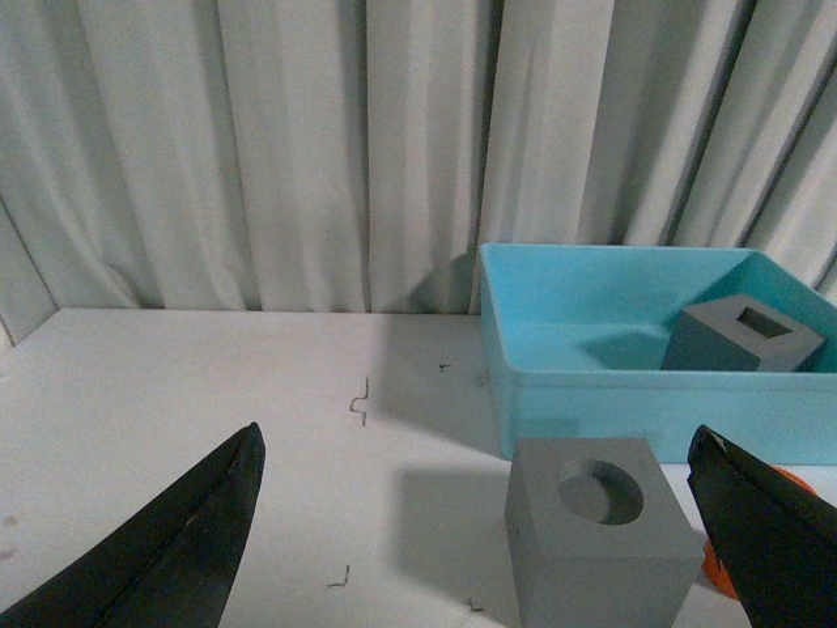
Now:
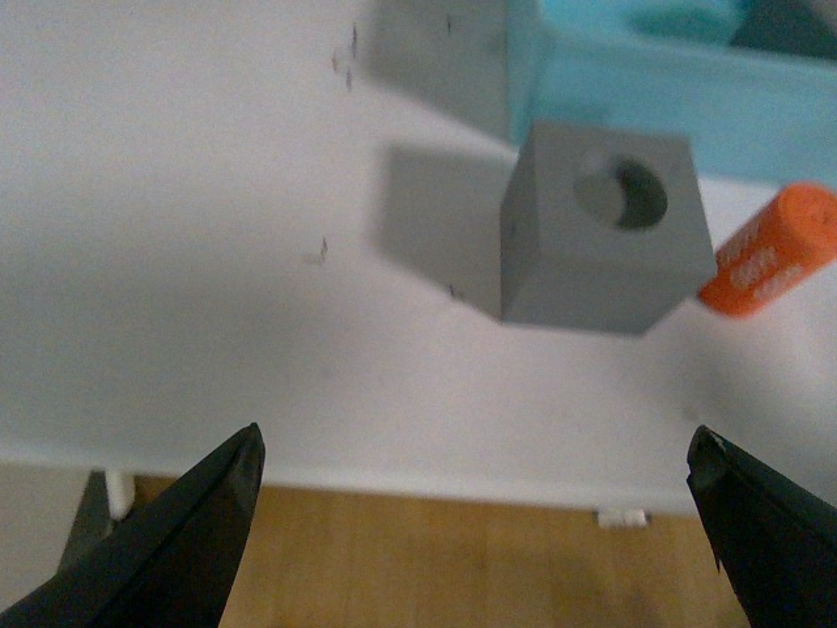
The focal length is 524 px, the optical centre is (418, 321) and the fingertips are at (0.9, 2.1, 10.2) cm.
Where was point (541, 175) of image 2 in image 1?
[530, 485]
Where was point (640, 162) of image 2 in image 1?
[612, 464]
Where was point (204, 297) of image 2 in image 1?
out of view
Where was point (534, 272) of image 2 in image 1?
[542, 577]
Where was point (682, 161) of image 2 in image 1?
[646, 458]
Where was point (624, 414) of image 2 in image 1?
out of view
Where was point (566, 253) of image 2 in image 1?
[566, 554]
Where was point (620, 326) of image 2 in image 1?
[640, 623]
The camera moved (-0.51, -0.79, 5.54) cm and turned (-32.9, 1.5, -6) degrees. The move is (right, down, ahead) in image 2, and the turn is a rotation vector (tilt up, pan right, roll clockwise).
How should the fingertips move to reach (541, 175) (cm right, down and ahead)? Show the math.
In image 1: (530, 485)
Lens distortion: small
Corrected for the turn = (530, 485) rotated by (32.9, -1.5, 6) degrees = (512, 186)
Shift in x = 512 - 541 = -29 px
Pixels from centre = 512 - 418 = 94 px
Depth = (focal length * move right - pixels from centre * move ahead) / shift = (524 * (-0.51) - 94 * 5.54) / (-29) = (-267.24 - 520.76) / (-29) = -788 / (-29) = 27.2 cm
Right of the camera = (x - centre x) * depth / focal length = (541 - 418) * 27.2 / 524 = 6.4 cm
Down from the camera = (y - centre y) * depth / focal length = (175 - 321) * 27.2 / 524 = -7.6 cm
From the fingertips = (right, down, depth) - fingertips = (6.4, -7.6, 27.2) - (0.9, 2.1, 10.2) = (5.5, -9.7, 17.0) cm
Between the fingers? no
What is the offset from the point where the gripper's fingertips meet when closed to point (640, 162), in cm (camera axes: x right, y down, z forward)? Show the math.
In image 1: (612, 464)
Lens distortion: small
Corrected for the turn = (612, 464) rotated by (32.9, -1.5, 6) degrees = (597, 174)
Shift in x = 597 - 640 = -43 px
Pixels from centre = 597 - 418 = 179 px
Depth = (focal length * move right - pixels from centre * move ahead) / shift = (524 * (-0.51) - 179 * 5.54) / (-43) = (-267.24 - 991.66) / (-43) = -1258.9 / (-43) = 29.3 cm
Right of the camera = (x - centre x) * depth / focal length = (640 - 418) * 29.3 / 524 = 12.4 cm
Down from the camera = (y - centre y) * depth / focal length = (162 - 321) * 29.3 / 524 = -8.9 cm
From the fingertips = (right, down, depth) - fingertips = (12.4, -8.9, 29.3) - (0.9, 2.1, 10.2) = (11.5, -11.0, 19.1) cm
Between the fingers? no
